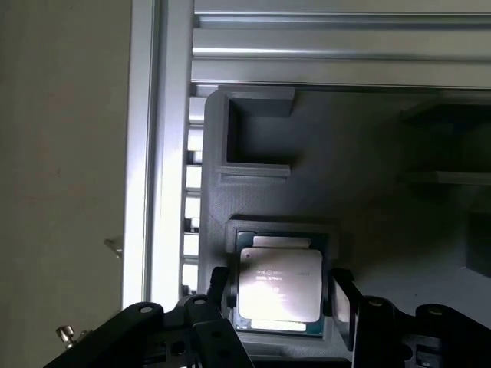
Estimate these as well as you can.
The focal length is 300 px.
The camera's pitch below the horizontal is 85°.
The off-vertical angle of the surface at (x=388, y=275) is 89°.
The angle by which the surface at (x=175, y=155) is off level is 0°.
